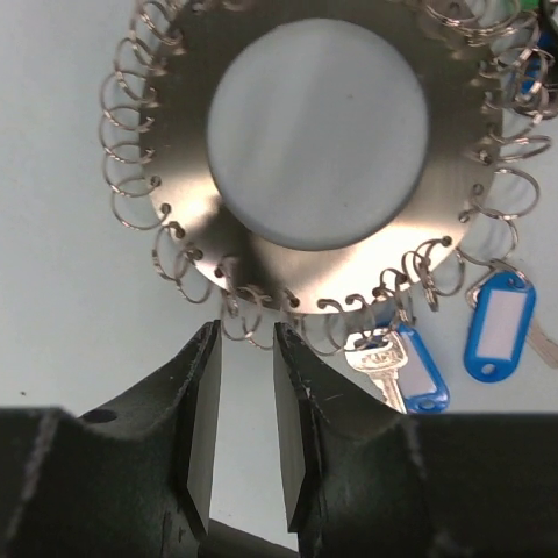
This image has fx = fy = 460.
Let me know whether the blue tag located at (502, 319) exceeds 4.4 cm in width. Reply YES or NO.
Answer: NO
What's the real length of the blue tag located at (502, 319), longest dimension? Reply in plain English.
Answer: The estimated length of the blue tag located at (502, 319) is 4.9 cm.
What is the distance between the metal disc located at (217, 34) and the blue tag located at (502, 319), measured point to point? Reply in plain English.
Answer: A straight line from the metal disc located at (217, 34) to the blue tag located at (502, 319) would be 16.3 cm long.
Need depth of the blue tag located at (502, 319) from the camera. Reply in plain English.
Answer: Relative to the camera, the blue tag located at (502, 319) sits at a depth of 18.9 cm.
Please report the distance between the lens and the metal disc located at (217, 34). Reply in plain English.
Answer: The depth of the metal disc located at (217, 34) is 17.4 cm.
